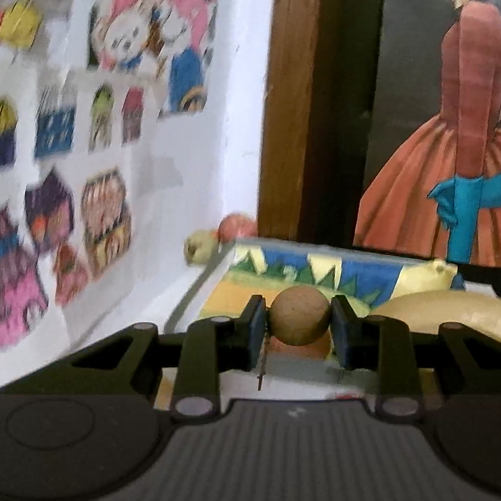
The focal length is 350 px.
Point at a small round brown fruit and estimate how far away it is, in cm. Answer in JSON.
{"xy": [300, 312], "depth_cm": 13.6}
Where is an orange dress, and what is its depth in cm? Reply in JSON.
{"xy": [461, 140], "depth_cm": 73.8}
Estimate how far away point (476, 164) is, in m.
0.747
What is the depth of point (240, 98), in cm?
59.0
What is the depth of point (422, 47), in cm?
68.5
